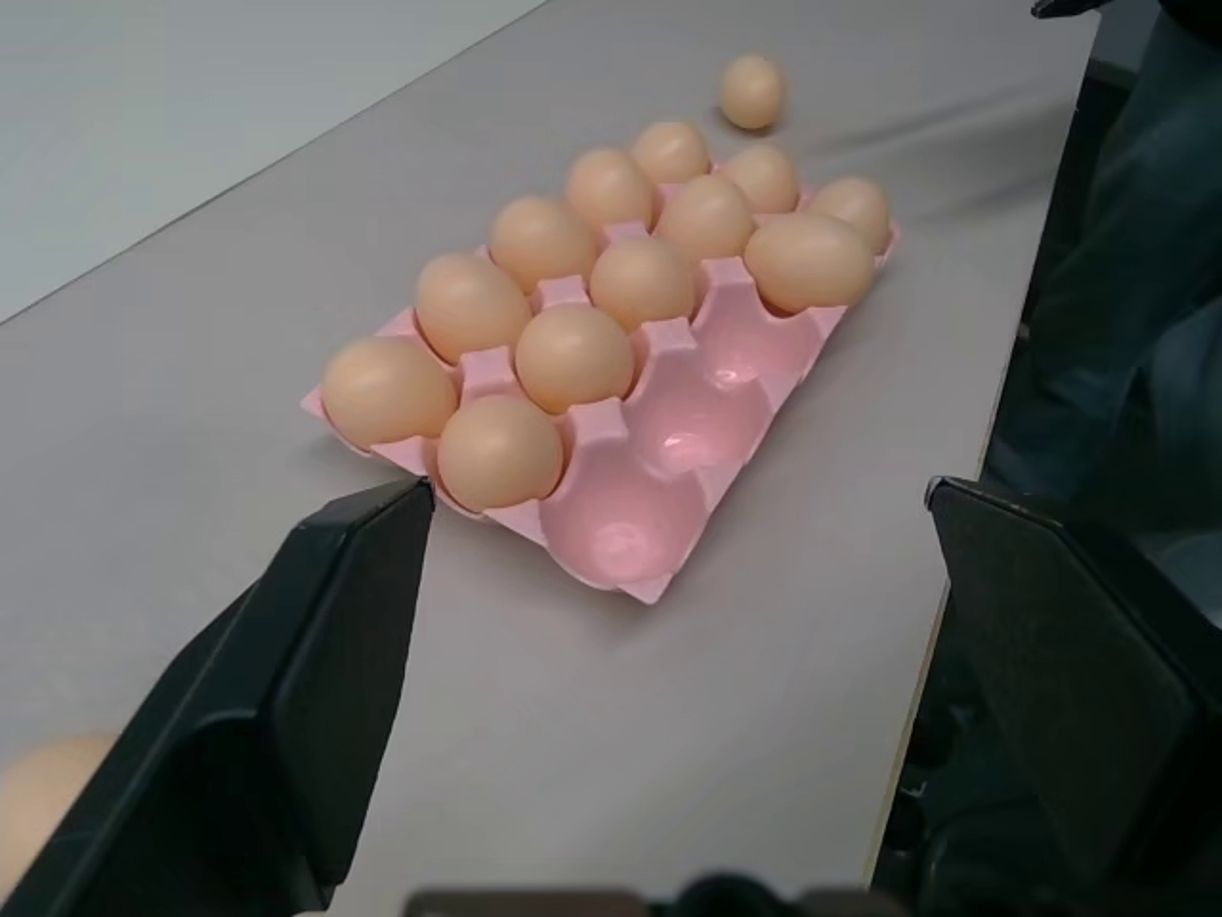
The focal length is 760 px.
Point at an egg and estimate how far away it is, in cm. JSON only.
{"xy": [388, 392], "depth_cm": 23.2}
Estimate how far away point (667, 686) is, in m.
0.213
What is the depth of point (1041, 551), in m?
0.079
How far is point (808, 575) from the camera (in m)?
0.238
